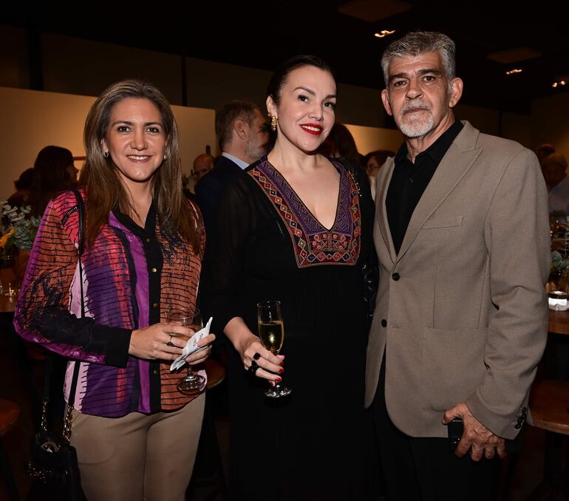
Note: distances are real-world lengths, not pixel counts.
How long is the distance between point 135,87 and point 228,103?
2.51 m

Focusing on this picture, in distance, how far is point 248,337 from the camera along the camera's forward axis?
178 cm

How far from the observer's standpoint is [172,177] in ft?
6.43

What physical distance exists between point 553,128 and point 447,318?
13.9m

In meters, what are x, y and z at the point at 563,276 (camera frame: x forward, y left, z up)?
(2.88, -1.61, -0.15)

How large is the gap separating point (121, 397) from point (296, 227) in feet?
2.82

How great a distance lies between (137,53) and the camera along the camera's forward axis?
8516 millimetres

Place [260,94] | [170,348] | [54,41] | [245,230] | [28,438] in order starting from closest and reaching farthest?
[170,348], [245,230], [28,438], [54,41], [260,94]

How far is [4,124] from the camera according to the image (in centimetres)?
618

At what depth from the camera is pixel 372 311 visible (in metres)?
2.03

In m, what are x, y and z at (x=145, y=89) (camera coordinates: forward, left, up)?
(1.81, 0.50, 0.58)

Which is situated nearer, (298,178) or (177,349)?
(177,349)

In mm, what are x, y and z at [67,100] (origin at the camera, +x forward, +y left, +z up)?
(6574, 2848, 1965)

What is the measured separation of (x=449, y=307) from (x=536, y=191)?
0.44m

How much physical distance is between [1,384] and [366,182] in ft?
14.7

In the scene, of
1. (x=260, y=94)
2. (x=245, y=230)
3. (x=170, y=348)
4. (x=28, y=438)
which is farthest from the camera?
(x=260, y=94)

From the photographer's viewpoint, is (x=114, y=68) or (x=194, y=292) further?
(x=114, y=68)

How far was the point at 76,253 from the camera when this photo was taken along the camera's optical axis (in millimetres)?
1652

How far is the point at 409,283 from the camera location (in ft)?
5.65

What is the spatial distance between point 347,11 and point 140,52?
12.1 feet

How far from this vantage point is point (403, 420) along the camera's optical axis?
1773 mm

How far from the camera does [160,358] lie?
1630 mm

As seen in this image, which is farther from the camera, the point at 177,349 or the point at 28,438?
the point at 28,438
